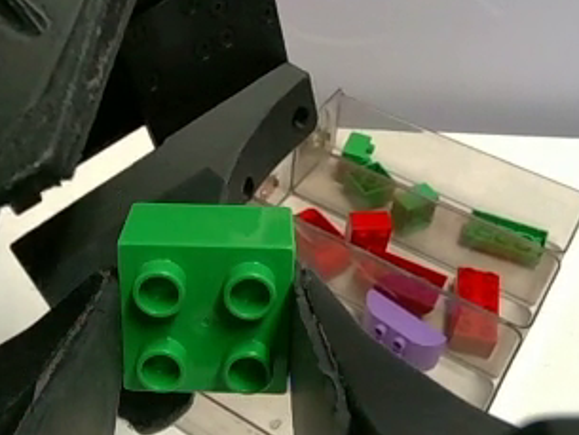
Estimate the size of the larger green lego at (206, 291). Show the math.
Real size ≈ 3.4 cm
Edge pixels: (206, 206), (206, 390)
Apparent size = 390 - 206 = 184 px
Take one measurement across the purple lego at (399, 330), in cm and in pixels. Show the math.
Real size ≈ 5.9 cm
Edge pixels: (366, 310), (440, 356)
Apparent size = sqrt((440 - 366)^2 + (356 - 310)^2) = 87 px
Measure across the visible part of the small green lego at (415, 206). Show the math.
Real size ≈ 4.0 cm
Edge pixels: (391, 215), (438, 199)
Apparent size = sqrt((438 - 391)^2 + (215 - 199)^2) = 50 px
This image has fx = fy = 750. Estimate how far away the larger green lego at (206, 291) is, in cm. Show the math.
Distance from the camera = focal length * real size / apparent size = 750 * 3.4 / 184 = 13.9 cm
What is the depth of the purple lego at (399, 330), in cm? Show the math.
Distance from the camera = focal length * real size / apparent size = 750 * 5.9 / 87 = 50.9 cm
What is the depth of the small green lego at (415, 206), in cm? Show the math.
Distance from the camera = focal length * real size / apparent size = 750 * 4.0 / 50 = 60.0 cm
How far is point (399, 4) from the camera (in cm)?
67.5
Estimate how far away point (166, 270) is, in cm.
12.7
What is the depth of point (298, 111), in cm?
22.7
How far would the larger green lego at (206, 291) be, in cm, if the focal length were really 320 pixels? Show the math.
Distance from the camera = focal length * real size / apparent size = 320 * 3.4 / 184 = 5.9 cm
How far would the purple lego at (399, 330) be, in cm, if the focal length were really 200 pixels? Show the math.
Distance from the camera = focal length * real size / apparent size = 200 * 5.9 / 87 = 13.6 cm
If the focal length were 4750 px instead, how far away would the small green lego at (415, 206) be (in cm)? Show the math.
Distance from the camera = focal length * real size / apparent size = 4750 * 4.0 / 50 = 380.0 cm
